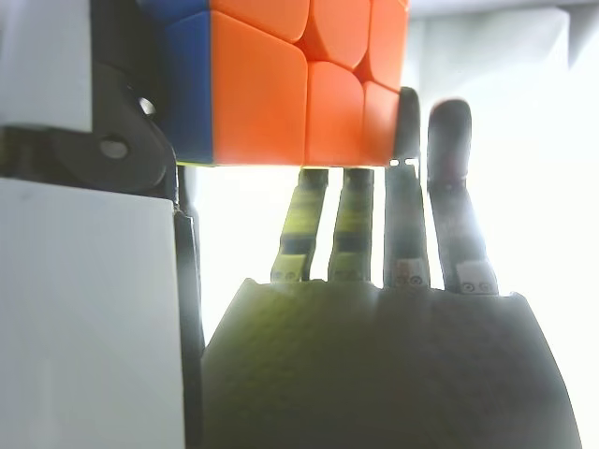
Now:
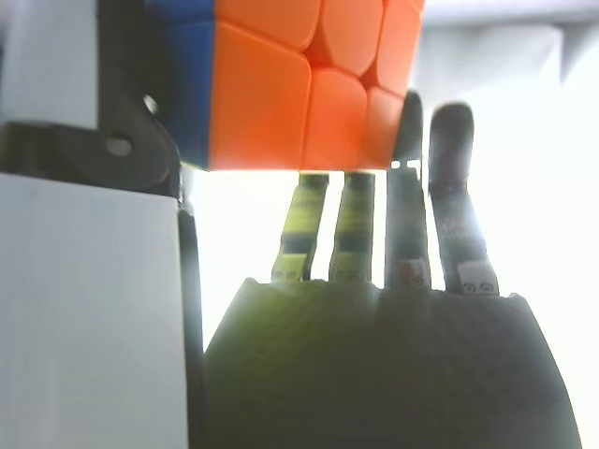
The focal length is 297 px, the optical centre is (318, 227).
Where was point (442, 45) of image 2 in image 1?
[444, 33]
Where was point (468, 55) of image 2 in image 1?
[471, 43]
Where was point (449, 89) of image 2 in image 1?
[451, 79]
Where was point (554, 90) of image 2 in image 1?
[561, 76]
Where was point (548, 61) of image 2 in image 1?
[556, 45]
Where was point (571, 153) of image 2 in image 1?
[580, 141]
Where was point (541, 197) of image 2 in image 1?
[550, 188]
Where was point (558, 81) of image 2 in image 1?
[565, 69]
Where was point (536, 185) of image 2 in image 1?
[544, 175]
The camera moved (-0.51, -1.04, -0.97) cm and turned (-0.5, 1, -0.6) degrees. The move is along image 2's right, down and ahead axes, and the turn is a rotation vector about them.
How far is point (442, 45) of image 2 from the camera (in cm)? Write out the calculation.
Same point in image 1: (444, 33)
Lens distortion: too large to triangulate
Depth by eye ≈ 36.7 cm
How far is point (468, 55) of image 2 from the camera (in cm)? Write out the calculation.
Same point in image 1: (471, 43)
Lens distortion: too large to triangulate
Depth by eye ≈ 35.7 cm
